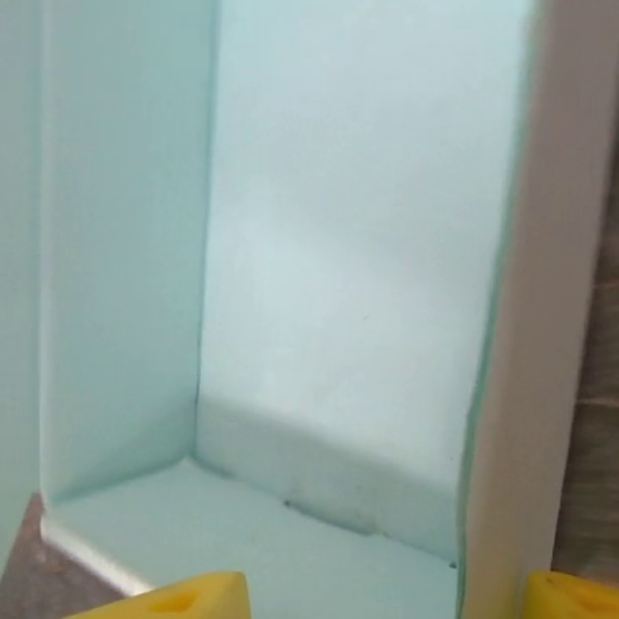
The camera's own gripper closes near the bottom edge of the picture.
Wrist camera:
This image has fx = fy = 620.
How far in the gripper's pointing direction does the pale mint paper box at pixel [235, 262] lie beyond the fingertips? Answer in inches. Answer: 3.1 in.
Need the left-right offset of the pale mint paper box wrt the fingertips. Answer in inches. Answer: From here, 1.4 in to the left.
how far up or down should you move the gripper, in its own frame, to line up on the pale mint paper box? Answer in inches. Answer: I'd say 1.1 in up.
